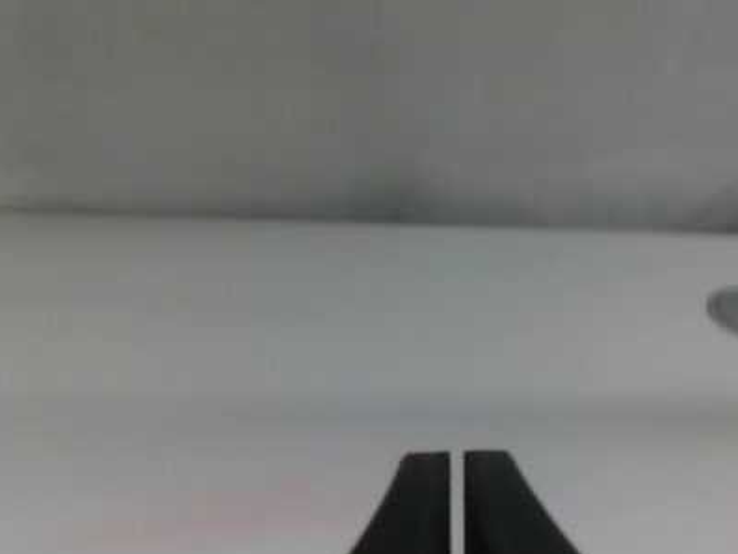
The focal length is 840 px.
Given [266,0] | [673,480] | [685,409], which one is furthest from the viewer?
[266,0]

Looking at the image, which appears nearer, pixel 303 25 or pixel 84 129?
pixel 303 25

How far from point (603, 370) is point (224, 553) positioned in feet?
0.70

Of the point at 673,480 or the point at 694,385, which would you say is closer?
the point at 673,480

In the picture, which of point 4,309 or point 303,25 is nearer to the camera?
point 4,309

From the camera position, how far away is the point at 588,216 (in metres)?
0.61

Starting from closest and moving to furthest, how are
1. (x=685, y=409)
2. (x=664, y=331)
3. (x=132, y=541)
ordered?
(x=132, y=541) < (x=685, y=409) < (x=664, y=331)

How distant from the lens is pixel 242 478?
36.5 centimetres

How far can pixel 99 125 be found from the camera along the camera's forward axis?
57.2 centimetres

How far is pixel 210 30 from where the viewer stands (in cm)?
53.6

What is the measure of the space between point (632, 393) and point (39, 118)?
16.30 inches

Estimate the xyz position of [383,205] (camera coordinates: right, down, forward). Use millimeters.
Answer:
(11, -51, 600)

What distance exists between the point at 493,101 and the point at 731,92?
0.547 feet

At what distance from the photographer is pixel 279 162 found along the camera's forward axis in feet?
1.91

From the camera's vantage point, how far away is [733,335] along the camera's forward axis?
46.0 cm

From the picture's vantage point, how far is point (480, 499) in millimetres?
98

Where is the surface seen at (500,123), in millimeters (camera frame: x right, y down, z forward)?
(90, -105, 572)

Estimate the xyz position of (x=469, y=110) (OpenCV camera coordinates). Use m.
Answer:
(0.068, -0.112, 0.566)

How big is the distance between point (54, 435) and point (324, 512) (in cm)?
13.0

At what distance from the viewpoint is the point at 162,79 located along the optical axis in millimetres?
554

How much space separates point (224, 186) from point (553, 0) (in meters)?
0.25

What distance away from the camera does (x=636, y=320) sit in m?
0.47
